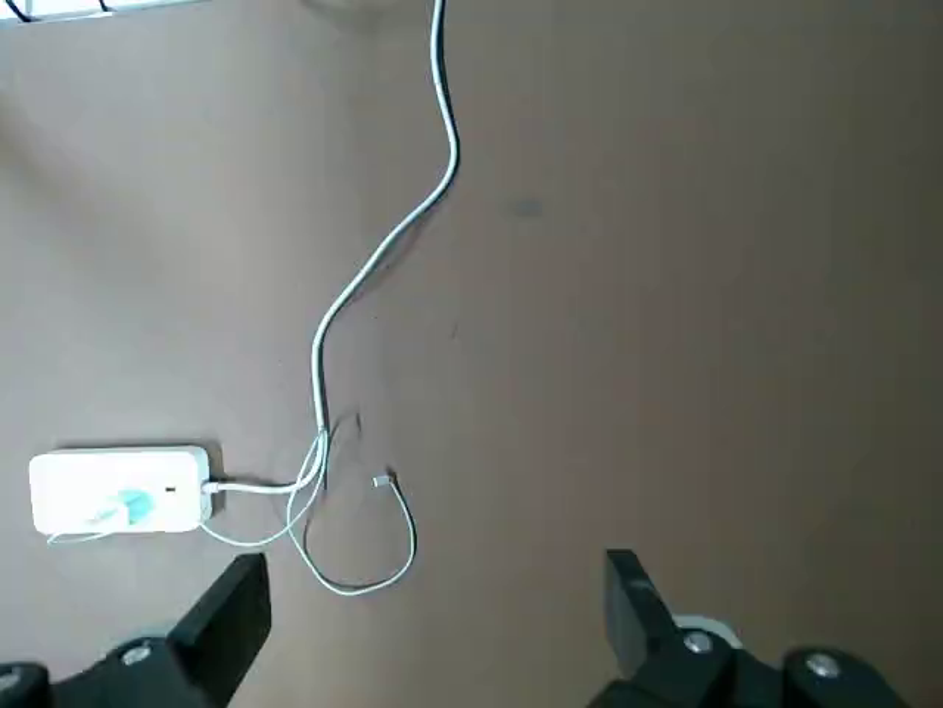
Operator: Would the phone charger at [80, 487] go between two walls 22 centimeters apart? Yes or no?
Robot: yes
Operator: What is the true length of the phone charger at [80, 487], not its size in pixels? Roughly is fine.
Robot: I'd guess 19 centimeters.
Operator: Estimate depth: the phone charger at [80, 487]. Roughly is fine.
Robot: Roughly 61 centimeters.
